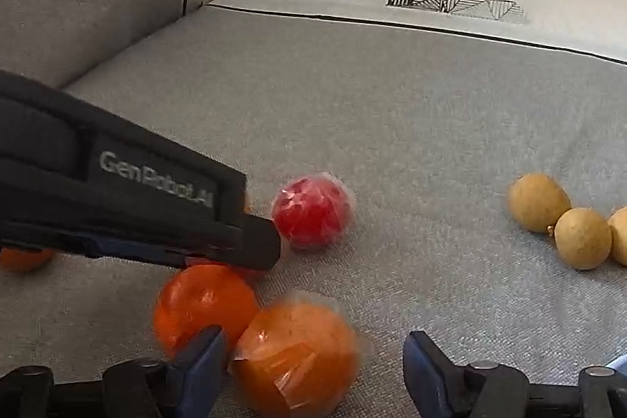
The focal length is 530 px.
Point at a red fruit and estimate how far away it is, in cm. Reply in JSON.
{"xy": [312, 210], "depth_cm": 21.2}
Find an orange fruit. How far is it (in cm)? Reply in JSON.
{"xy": [207, 296], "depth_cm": 17.6}
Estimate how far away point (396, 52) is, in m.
0.364
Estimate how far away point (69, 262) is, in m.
0.228
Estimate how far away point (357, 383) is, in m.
0.177
